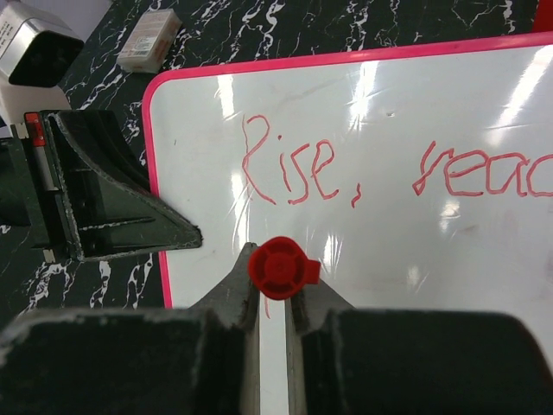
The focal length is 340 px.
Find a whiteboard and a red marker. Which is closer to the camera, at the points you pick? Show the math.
Whiteboard: at (400, 160), depth ≈ 19.3 cm
Red marker: at (279, 267), depth ≈ 8.7 cm
Comparison: 8.7 < 19.3
Closer to the camera: red marker
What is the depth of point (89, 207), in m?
0.231
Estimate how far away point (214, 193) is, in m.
0.230
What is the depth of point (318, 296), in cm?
8.8
